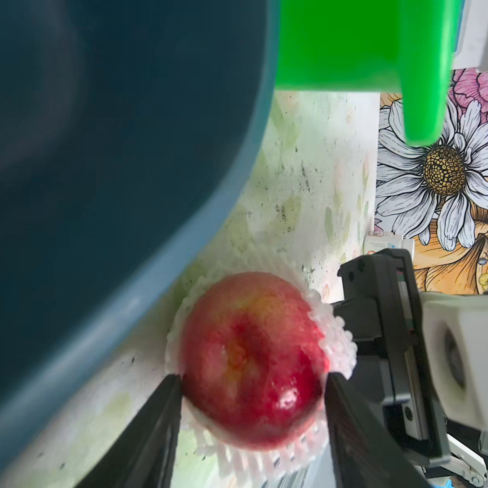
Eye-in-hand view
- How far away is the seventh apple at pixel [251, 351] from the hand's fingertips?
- About 0.5 in
